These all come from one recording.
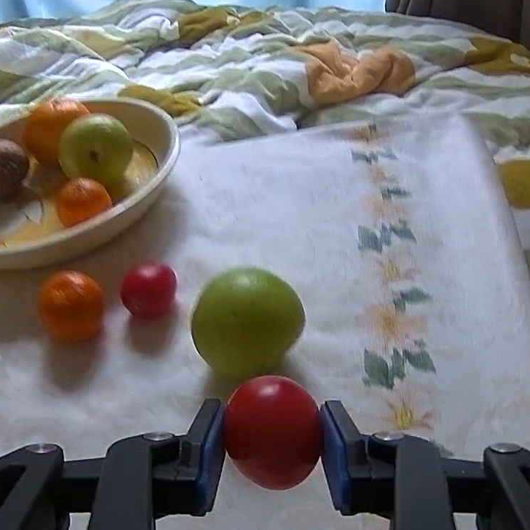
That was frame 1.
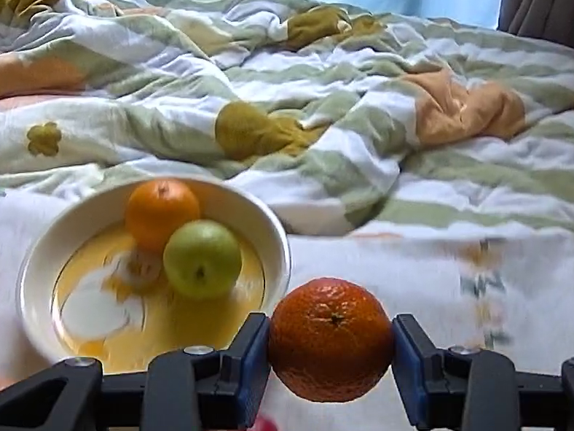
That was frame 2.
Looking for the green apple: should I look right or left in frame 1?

Left.

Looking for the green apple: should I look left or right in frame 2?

Left.

